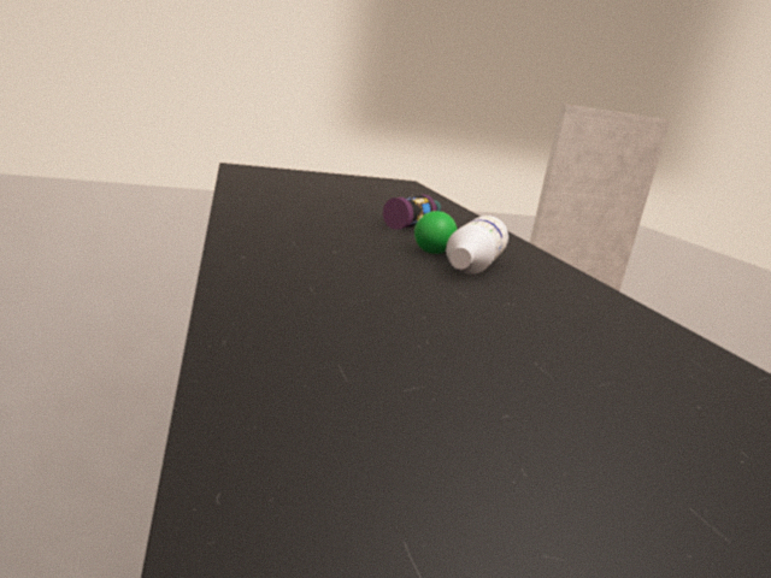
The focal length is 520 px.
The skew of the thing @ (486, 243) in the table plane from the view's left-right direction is 67°.
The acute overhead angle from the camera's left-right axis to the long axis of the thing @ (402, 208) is 54°.
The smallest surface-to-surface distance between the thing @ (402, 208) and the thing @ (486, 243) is 5.1 in.
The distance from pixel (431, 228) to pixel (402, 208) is 6.4 in.
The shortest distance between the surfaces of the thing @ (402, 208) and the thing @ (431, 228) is 3.6 in.
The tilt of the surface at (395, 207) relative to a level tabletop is 90°.
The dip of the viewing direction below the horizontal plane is 19°.
